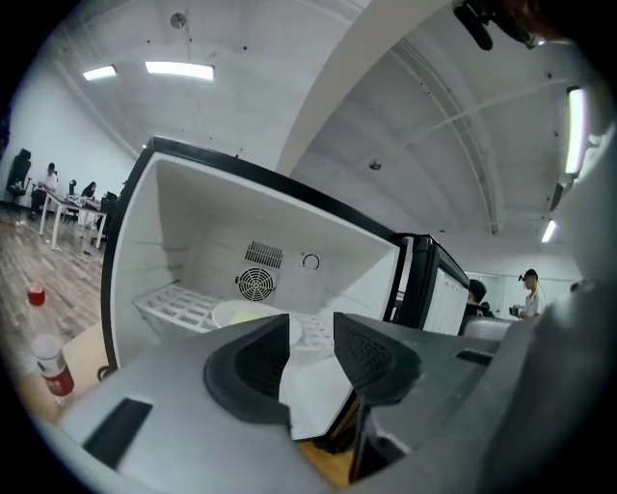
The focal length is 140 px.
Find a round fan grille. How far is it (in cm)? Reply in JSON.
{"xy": [255, 286], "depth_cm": 32.7}
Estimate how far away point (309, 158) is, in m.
3.189
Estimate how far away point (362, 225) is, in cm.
19.3
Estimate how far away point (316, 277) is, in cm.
38.3
